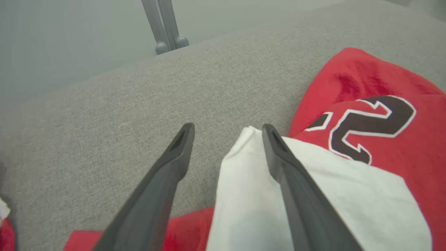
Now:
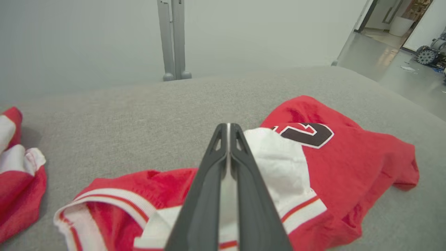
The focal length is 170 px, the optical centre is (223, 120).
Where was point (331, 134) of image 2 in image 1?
[413, 111]
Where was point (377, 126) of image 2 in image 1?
[445, 78]
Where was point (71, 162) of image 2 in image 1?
[43, 205]
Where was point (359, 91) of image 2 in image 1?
[410, 30]
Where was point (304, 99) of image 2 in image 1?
[353, 56]
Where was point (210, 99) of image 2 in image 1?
[215, 73]
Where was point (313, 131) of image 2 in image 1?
[387, 112]
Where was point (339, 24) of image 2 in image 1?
out of view
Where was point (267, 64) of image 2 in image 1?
[276, 10]
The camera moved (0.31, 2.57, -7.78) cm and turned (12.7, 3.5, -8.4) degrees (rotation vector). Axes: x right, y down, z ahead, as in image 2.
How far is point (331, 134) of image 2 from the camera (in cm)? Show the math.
Same point in image 1: (413, 111)
Lens distortion: too large to triangulate
Depth ≈ 20.7 cm
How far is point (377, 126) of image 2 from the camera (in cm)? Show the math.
Same point in image 1: (445, 78)
Lens distortion: too large to triangulate
Depth ≈ 31.1 cm
